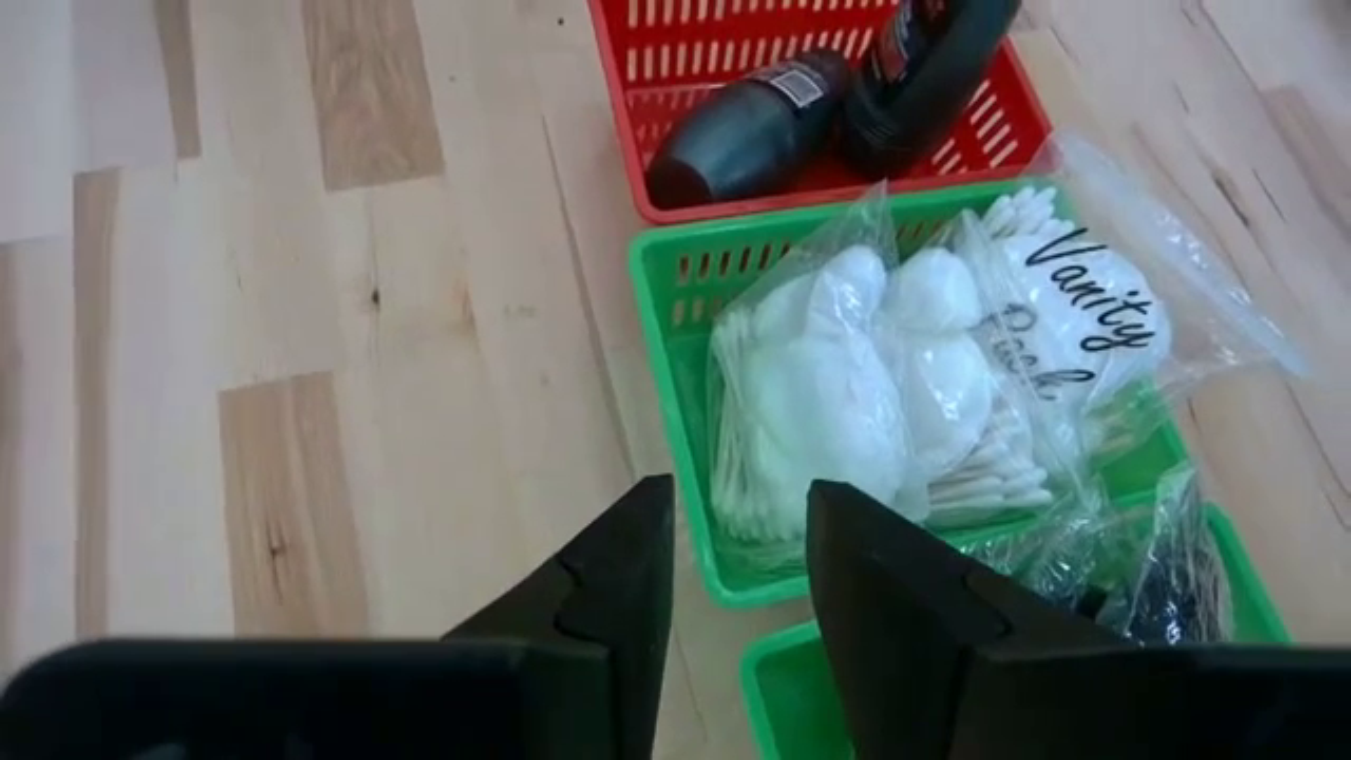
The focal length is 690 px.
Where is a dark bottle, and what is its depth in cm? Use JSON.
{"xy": [931, 53], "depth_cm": 23.0}
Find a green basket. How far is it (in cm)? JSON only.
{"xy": [697, 262], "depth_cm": 22.2}
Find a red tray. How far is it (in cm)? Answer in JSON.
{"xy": [682, 45], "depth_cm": 28.1}
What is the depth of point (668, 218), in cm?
21.2
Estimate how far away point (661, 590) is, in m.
0.08
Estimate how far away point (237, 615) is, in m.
0.21
